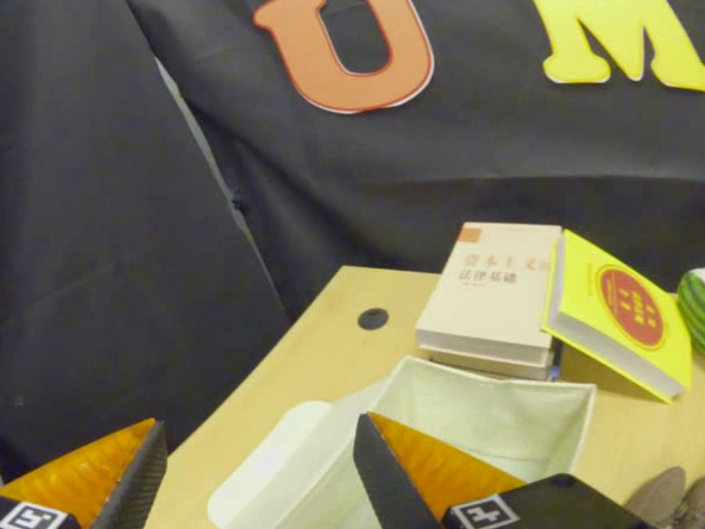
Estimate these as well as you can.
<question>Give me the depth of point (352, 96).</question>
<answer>67.5 centimeters</answer>
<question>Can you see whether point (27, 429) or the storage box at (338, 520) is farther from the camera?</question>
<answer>point (27, 429)</answer>
